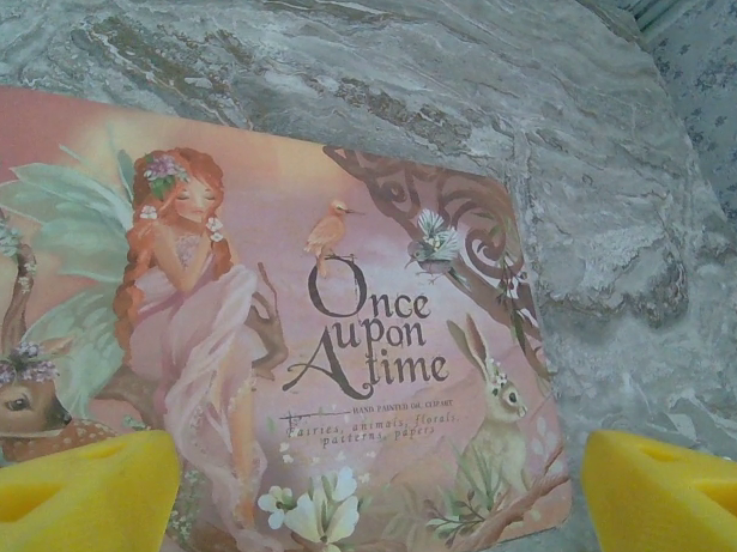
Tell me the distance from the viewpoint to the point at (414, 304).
21.0 centimeters
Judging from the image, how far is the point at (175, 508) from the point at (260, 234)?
10.1 centimeters
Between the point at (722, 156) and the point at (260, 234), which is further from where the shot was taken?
the point at (722, 156)
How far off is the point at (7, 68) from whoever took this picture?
25.2 centimeters
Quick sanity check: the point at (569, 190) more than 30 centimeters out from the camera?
yes
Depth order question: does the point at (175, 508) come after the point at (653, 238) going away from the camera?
no
